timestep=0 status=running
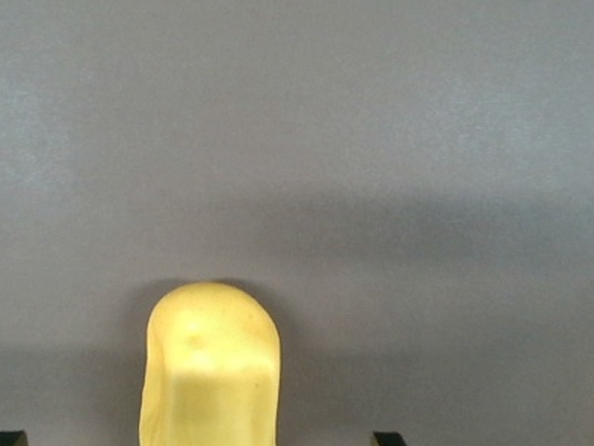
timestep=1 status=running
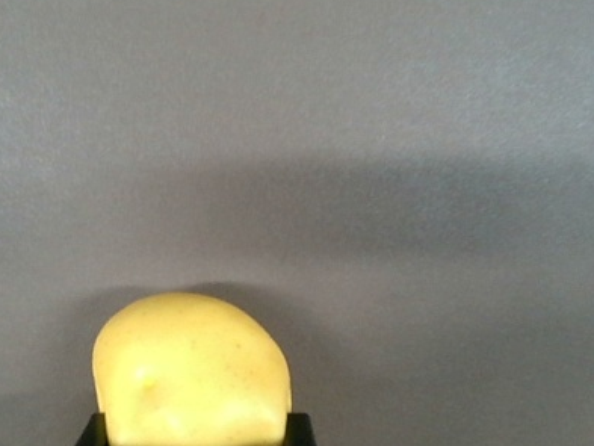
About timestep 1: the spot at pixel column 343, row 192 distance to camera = 18 cm
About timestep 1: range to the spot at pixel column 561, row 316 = 19 cm
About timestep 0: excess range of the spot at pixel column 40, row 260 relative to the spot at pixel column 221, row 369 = 4 cm
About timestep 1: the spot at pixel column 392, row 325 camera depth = 18 cm
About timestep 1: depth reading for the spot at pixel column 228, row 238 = 17 cm
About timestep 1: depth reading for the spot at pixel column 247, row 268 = 18 cm
